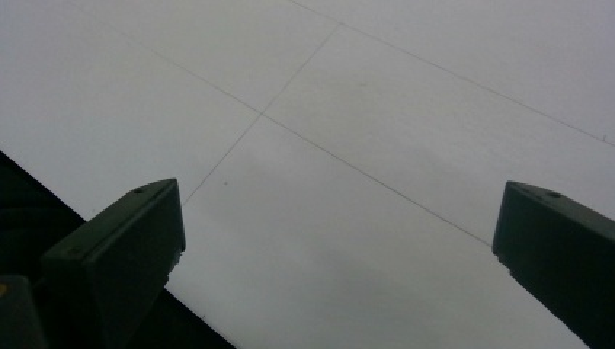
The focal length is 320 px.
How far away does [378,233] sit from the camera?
16.8cm

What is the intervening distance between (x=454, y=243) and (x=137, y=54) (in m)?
0.239

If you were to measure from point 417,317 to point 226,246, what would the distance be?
4.04 inches

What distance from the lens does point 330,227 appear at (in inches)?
6.69

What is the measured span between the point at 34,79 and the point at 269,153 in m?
0.178

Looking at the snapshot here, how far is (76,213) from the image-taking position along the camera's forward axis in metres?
0.179

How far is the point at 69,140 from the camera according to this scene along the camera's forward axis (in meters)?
0.197

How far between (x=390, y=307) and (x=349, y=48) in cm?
16.5

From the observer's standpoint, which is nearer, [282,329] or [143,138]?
[282,329]

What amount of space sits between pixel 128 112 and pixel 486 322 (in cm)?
23.6

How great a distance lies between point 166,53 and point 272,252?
0.161 m

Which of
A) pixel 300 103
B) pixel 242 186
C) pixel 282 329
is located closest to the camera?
pixel 282 329

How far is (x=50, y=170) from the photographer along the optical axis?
19.0 centimetres

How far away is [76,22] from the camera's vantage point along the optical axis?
0.238 metres

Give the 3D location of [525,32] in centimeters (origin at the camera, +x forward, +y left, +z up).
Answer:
(21.7, -15.1, 9.8)

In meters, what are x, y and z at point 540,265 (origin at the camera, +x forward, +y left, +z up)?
(0.076, -0.057, -0.022)

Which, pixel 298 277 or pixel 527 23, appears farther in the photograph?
pixel 527 23

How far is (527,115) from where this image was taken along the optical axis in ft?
0.628

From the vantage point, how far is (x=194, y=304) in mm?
158

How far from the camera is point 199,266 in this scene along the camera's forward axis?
165 mm

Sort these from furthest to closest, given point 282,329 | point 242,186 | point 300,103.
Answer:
1. point 300,103
2. point 242,186
3. point 282,329

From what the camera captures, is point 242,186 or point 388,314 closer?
point 388,314

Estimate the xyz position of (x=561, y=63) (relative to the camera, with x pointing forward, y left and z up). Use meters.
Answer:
(0.205, -0.167, 0.073)
